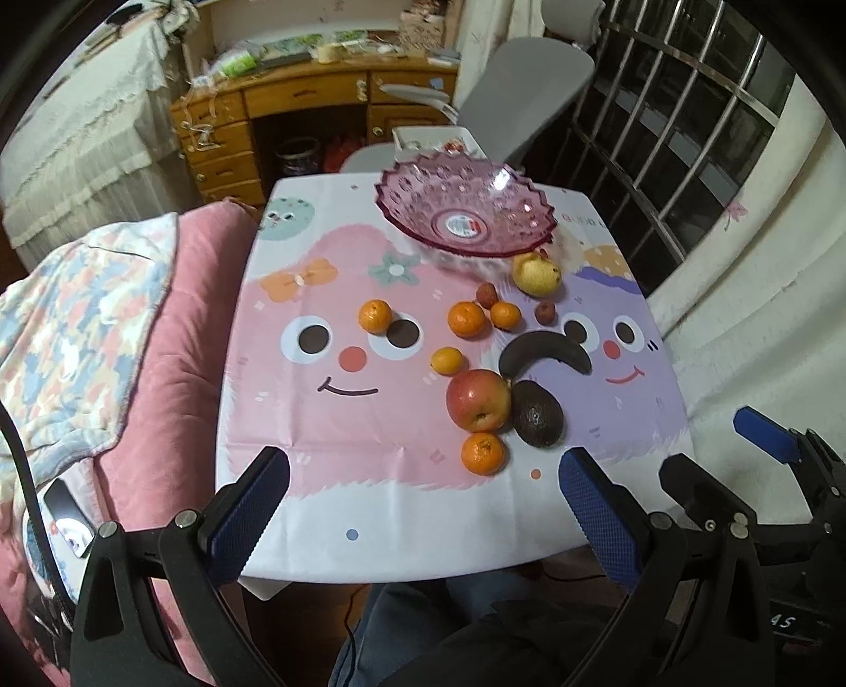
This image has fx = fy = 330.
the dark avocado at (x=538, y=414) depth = 32.3cm
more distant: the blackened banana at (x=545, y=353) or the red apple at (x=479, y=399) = the blackened banana
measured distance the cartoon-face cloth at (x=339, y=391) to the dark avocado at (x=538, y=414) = 22.1cm
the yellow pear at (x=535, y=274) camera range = 40.3cm
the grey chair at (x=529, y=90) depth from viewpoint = 55.7cm
